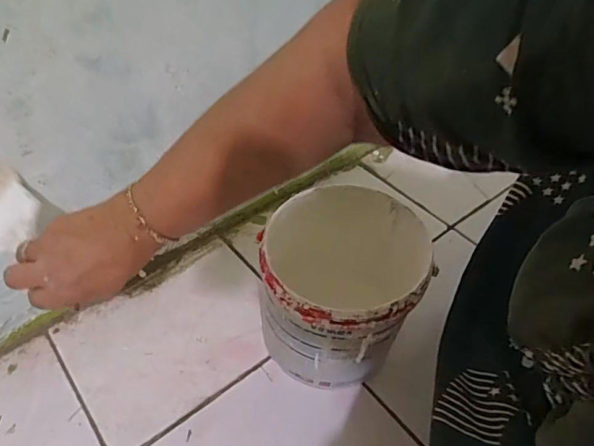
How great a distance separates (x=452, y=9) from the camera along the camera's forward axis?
23.1 centimetres

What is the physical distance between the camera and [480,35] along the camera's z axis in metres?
0.228

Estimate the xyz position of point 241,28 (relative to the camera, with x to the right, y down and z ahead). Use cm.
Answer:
(-6.8, -22.4, 54.2)

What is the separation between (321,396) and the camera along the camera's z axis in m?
0.571

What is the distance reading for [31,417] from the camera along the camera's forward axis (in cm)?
52.2

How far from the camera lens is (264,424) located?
543 mm

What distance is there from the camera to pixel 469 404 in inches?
14.98

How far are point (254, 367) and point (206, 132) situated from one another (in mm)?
360

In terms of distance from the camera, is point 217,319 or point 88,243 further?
point 217,319

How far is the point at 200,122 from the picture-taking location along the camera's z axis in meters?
0.350

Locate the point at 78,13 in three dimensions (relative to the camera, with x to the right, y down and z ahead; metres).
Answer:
(-0.202, -0.192, 0.407)

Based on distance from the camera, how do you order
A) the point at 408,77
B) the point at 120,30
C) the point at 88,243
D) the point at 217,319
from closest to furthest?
the point at 408,77 → the point at 88,243 → the point at 120,30 → the point at 217,319

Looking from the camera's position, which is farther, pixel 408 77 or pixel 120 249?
pixel 120 249

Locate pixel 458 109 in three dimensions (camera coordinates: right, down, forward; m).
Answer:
(0.081, -0.058, 0.254)

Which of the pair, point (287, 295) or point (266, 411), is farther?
point (266, 411)

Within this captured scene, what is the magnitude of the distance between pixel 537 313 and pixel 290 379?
0.365 metres

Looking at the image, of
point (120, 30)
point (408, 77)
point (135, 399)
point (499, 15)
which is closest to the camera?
point (499, 15)

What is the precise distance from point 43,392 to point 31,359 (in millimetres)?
57

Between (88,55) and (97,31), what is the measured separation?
0.083 ft

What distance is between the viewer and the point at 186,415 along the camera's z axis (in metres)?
0.537

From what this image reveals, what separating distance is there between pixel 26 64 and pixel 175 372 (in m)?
0.397

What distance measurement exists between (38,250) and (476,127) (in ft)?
1.094

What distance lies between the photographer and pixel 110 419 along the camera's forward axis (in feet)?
1.735
